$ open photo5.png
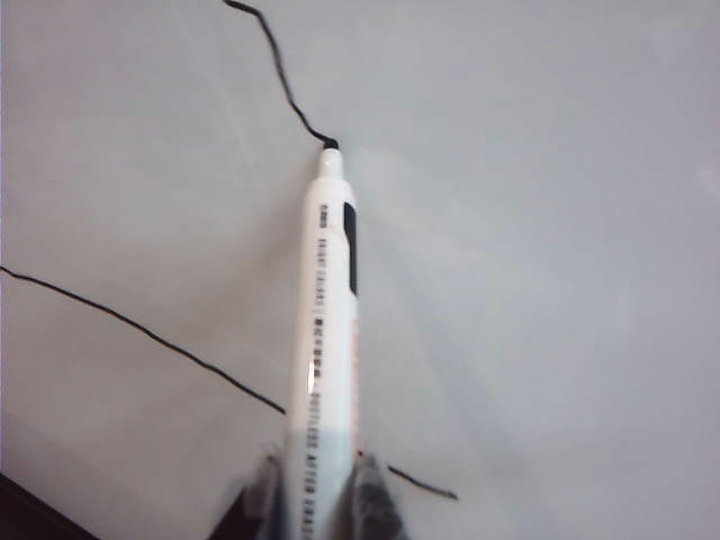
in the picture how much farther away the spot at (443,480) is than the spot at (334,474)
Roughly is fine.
4 inches
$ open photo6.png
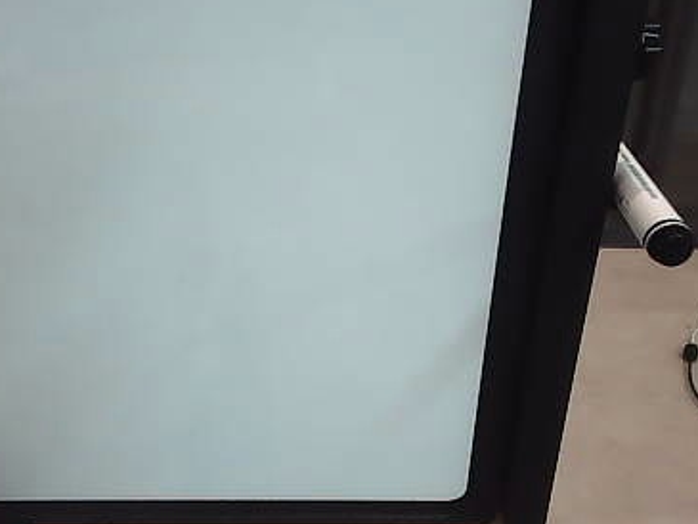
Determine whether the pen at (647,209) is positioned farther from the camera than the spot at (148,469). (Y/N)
N
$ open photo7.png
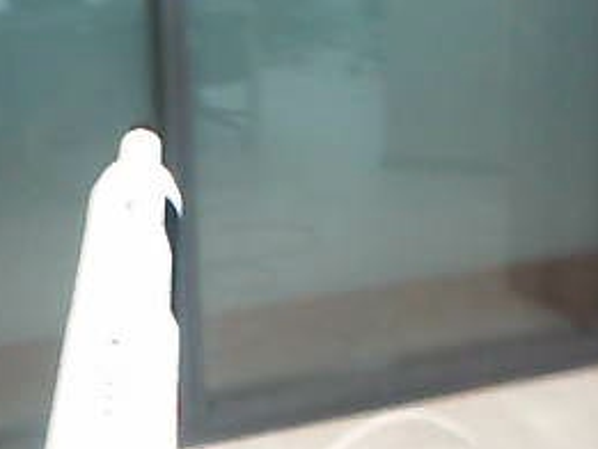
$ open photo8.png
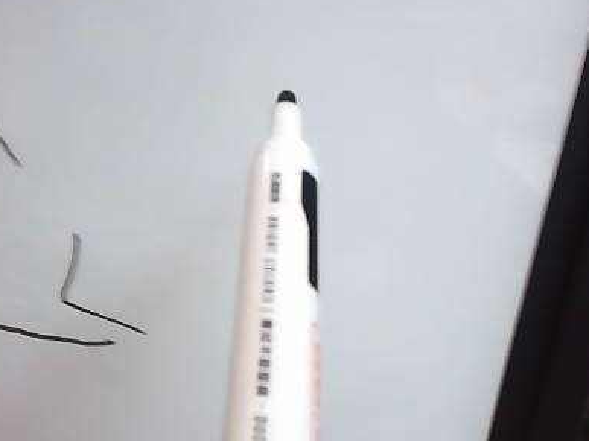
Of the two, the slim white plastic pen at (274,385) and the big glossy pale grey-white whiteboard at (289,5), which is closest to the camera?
The slim white plastic pen
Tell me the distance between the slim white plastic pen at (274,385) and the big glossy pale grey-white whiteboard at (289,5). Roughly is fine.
9 inches
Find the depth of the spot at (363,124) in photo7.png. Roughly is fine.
28 inches
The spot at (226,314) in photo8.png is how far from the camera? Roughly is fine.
13 inches
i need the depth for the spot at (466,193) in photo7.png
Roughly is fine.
30 inches
